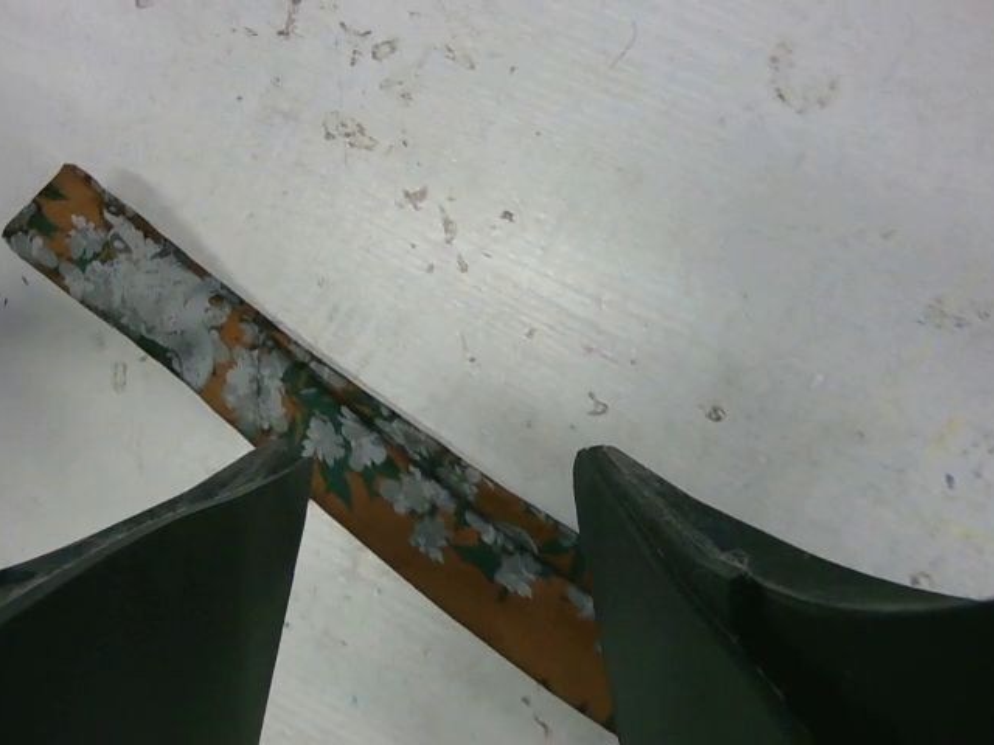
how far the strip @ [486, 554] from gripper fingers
0.076 m.

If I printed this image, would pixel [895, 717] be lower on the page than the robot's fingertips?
Yes.

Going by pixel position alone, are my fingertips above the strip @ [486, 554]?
Yes.

